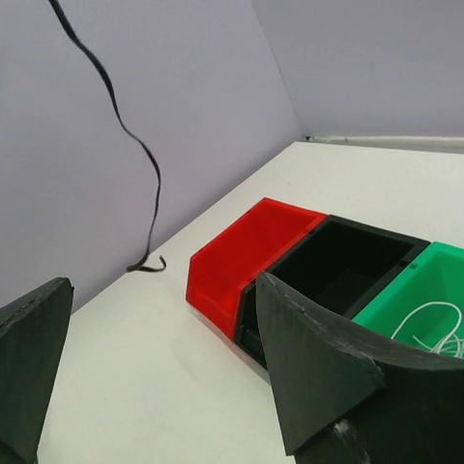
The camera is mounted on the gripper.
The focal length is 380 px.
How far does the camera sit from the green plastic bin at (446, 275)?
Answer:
About 0.326 m.
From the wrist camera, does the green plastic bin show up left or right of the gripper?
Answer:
Right.
